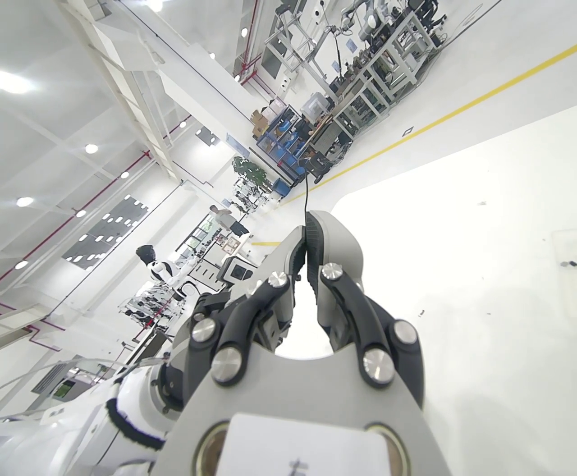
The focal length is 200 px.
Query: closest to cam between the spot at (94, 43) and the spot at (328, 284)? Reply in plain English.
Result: Between the spot at (94, 43) and the spot at (328, 284), the one that comes first in depth is the spot at (328, 284).
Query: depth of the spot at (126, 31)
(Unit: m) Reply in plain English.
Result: The depth of the spot at (126, 31) is 3.410 m.
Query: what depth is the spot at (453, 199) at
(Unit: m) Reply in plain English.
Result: Measured from the camera, the spot at (453, 199) is 0.372 m away.
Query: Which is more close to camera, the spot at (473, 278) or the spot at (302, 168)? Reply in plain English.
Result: Of the spot at (473, 278) and the spot at (302, 168), the shallower in depth is the spot at (473, 278).
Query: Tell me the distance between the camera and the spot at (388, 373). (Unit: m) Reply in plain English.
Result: The spot at (388, 373) sits 0.063 m from the camera.
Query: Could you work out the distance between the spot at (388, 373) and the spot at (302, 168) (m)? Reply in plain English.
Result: Taking depth into account, the spot at (388, 373) and the spot at (302, 168) are 5.340 m apart.
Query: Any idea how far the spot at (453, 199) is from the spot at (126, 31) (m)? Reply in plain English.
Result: The real-world distance between the spot at (453, 199) and the spot at (126, 31) is approximately 5.537 m.
